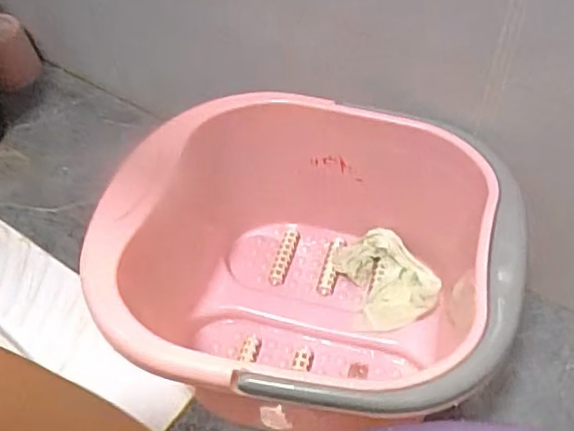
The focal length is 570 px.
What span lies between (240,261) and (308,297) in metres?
0.10

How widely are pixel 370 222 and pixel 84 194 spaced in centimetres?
44.5

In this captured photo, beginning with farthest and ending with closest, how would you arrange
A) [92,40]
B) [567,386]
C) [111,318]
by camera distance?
[92,40] > [567,386] > [111,318]

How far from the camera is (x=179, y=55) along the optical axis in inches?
43.33

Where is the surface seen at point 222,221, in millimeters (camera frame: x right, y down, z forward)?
(-89, 8, 785)

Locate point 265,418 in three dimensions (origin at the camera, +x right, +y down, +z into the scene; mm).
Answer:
(-22, 213, 600)

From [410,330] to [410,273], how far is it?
0.08 meters

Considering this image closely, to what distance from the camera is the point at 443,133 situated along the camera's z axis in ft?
1.96

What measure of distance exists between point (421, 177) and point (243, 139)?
0.703 ft

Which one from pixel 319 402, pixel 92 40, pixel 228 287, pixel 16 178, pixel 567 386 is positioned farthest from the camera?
pixel 92 40

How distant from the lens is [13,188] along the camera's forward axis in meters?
0.92

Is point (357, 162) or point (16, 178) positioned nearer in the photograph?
point (357, 162)

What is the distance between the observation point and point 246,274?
734mm

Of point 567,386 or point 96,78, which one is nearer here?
point 567,386

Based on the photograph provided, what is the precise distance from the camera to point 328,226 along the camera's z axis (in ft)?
2.48

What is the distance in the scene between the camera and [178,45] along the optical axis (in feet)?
3.47

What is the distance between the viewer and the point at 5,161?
0.96 m

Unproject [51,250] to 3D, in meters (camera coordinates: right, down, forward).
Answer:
(-0.337, 0.050, 0.829)

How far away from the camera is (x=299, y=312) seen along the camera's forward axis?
690 mm

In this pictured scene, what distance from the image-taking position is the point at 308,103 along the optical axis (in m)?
0.62

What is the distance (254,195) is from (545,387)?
1.348 feet

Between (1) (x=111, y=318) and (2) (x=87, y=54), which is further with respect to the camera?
(2) (x=87, y=54)

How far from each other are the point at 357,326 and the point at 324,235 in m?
0.15
